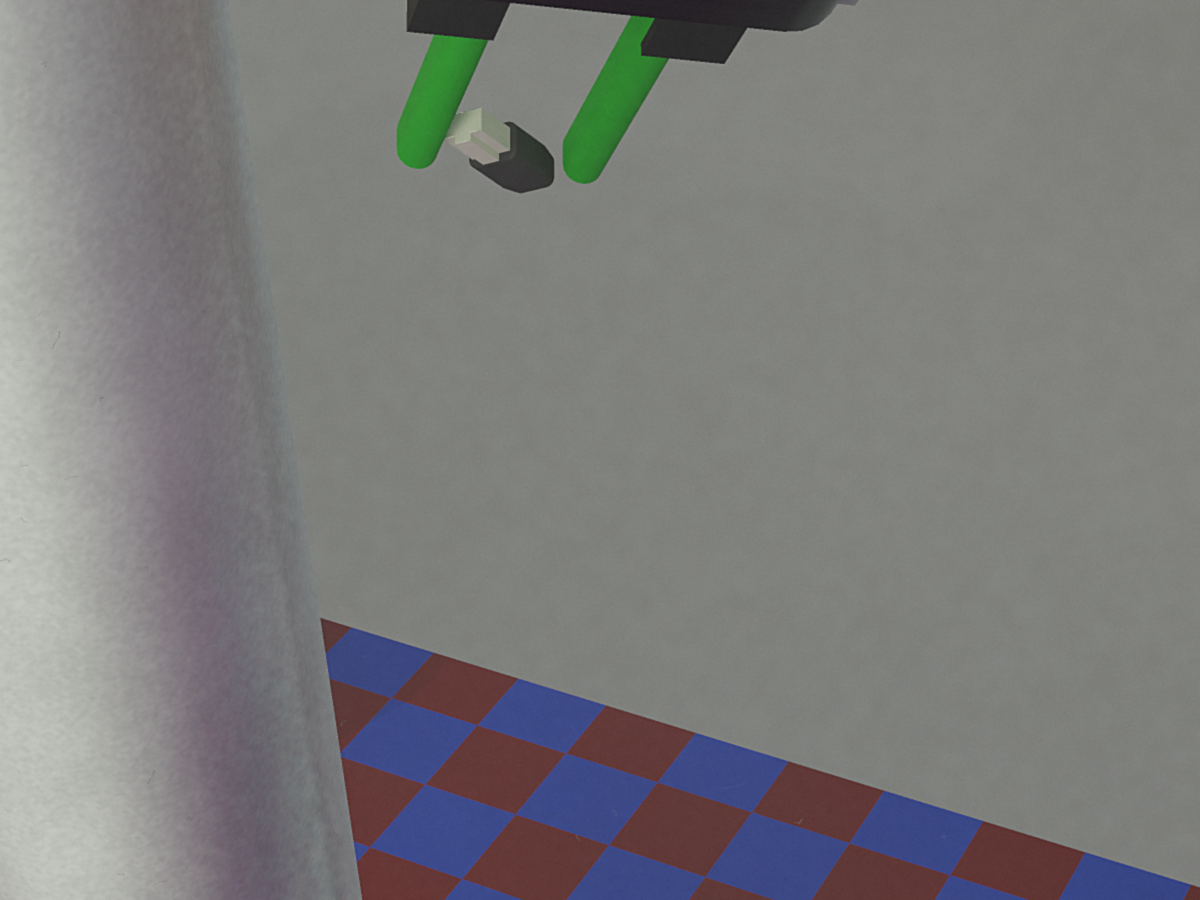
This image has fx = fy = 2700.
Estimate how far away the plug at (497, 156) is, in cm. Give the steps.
Actual span ≈ 1.6 cm
Edges: (485, 175), (518, 127)
Apparent span = √((518 − 485)² + (175 − 127)²) = 58 px
Distance = focal length × actual span / apparent span = 2700 × 1.6 / 58 = 74.5 cm
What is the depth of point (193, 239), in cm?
24.2
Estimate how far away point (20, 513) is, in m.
0.25
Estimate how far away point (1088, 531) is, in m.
2.15
